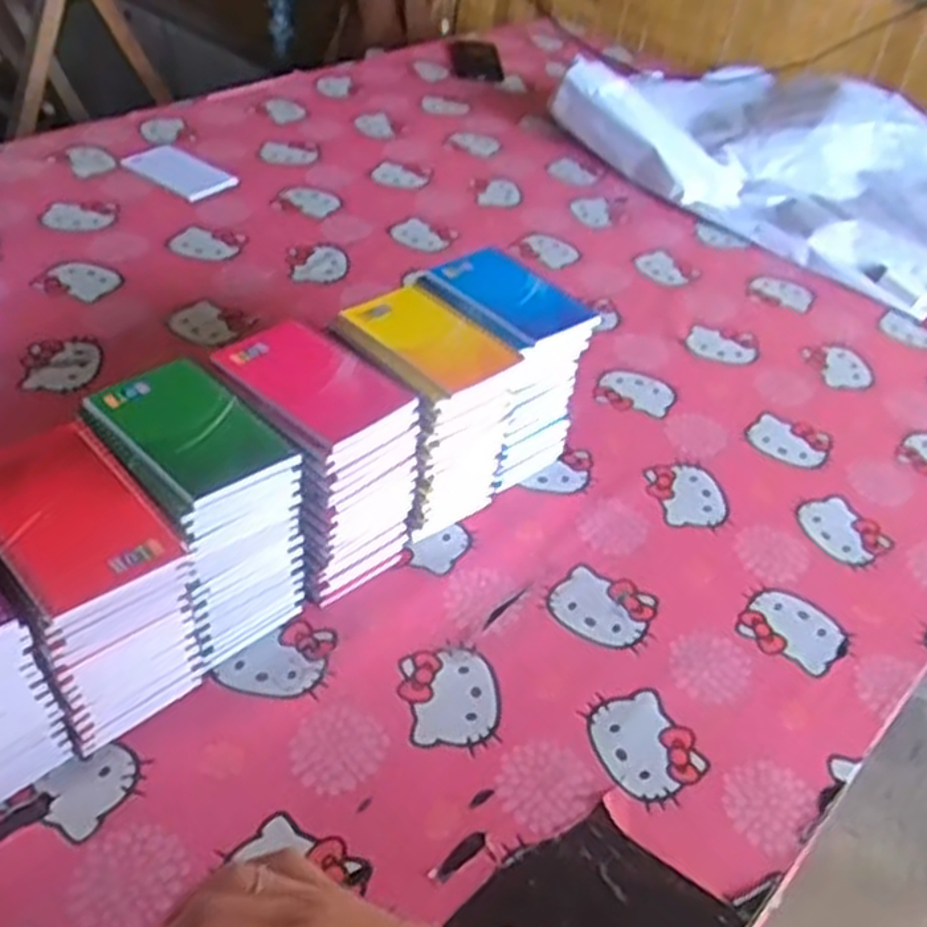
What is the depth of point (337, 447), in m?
0.678
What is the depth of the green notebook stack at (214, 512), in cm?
67.0
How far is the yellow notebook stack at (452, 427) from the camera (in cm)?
78.2
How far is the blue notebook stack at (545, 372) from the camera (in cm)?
84.1
